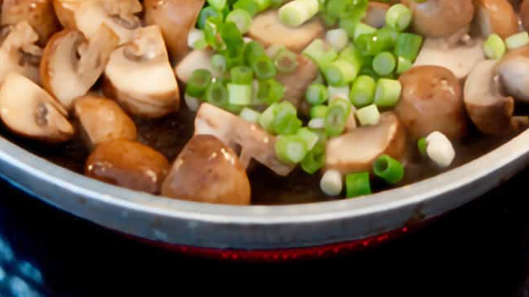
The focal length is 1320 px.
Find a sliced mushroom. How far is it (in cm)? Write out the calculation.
Position in the image: (241, 138)
Edges: (198, 110), (291, 170)
Size in the image = √((291 − 198)² + (170 − 110)²) = 111 px
True size ≈ 3.9 cm
Depth = focal length × true size / size in the image = 1320 × 3.9 / 111 = 46.4 cm
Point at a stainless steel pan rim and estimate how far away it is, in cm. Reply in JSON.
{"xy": [217, 215], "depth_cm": 38.5}
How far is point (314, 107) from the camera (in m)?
0.49
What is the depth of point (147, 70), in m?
0.49
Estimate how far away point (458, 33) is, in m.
0.51
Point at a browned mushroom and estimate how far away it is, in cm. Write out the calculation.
Position in the image: (142, 76)
Edges: (137, 30), (149, 116)
Size in the image = √((149 − 137)² + (116 − 30)²) = 87 px
True size ≈ 3.2 cm
Depth = focal length × true size / size in the image = 1320 × 3.2 / 87 = 48.6 cm
